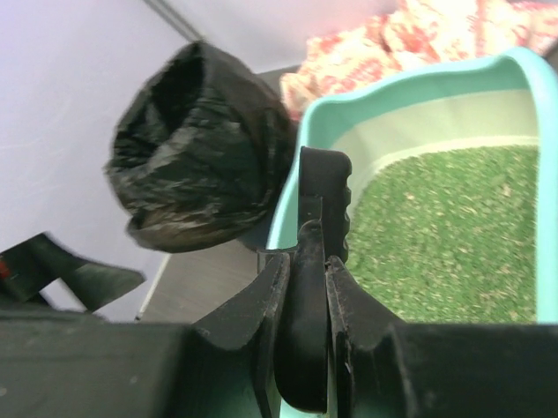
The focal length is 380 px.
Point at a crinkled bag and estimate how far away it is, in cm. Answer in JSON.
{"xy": [197, 169], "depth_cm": 45.8}
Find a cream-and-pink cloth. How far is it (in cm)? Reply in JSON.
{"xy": [437, 31], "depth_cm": 47.9}
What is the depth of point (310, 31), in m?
0.767
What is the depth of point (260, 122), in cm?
49.3
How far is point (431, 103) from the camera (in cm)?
46.2
